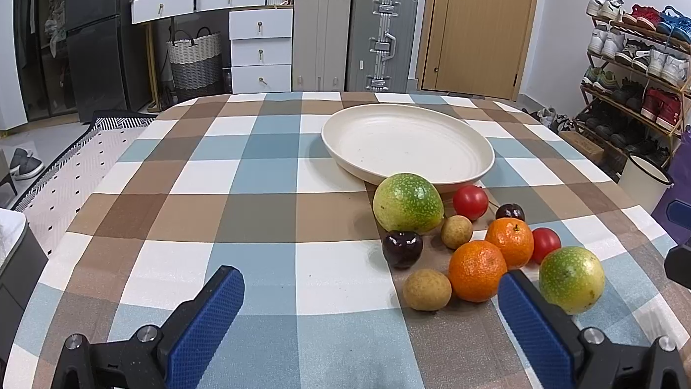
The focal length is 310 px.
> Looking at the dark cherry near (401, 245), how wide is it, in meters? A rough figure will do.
approx. 0.03 m
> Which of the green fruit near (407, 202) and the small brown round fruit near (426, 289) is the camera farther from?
the green fruit
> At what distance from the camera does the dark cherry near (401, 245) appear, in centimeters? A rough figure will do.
approx. 20 cm
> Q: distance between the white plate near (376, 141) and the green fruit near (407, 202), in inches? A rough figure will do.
approx. 7 in
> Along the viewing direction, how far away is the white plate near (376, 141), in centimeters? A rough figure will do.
approx. 37 cm
